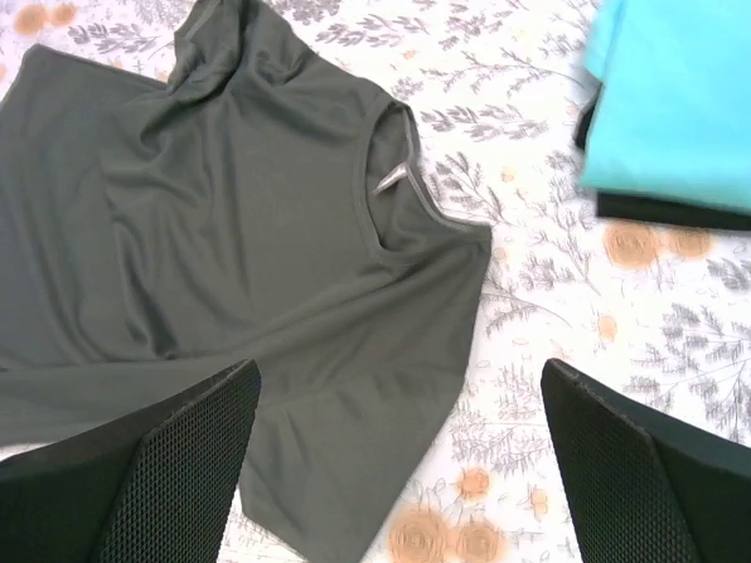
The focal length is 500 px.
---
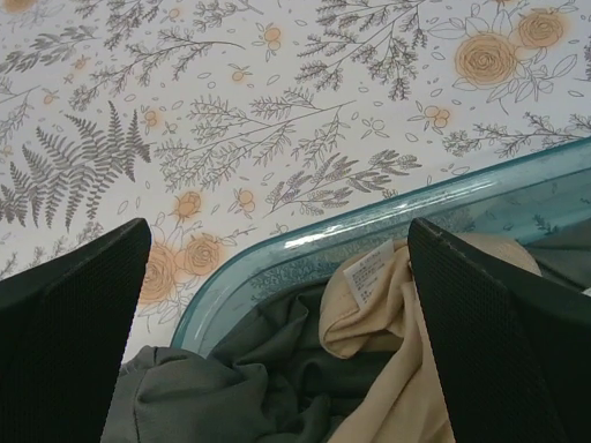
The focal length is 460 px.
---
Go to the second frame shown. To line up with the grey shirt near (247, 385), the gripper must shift left.
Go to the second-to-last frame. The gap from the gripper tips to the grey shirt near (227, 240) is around 32.0 centimeters.
